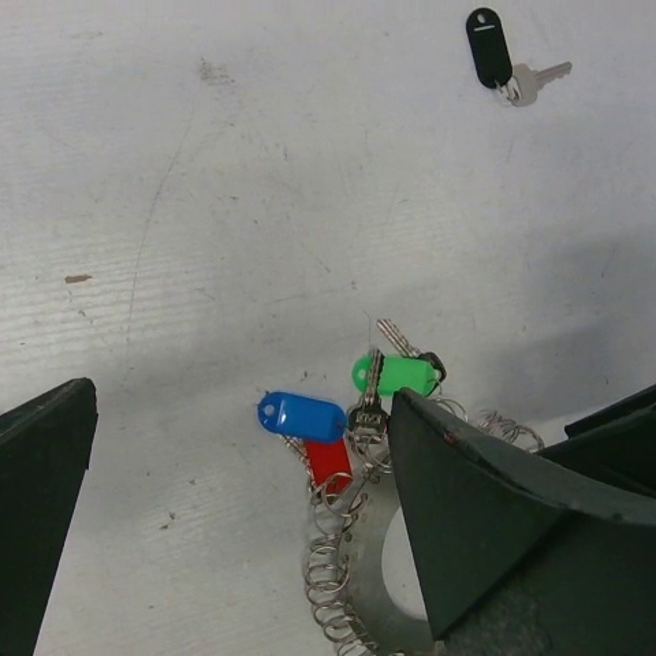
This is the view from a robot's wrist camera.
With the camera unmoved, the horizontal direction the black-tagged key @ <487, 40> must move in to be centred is left.
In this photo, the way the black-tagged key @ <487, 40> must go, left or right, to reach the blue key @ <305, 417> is left.
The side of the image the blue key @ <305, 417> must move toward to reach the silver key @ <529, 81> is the right.
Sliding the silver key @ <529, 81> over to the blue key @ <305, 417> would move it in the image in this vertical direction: down.
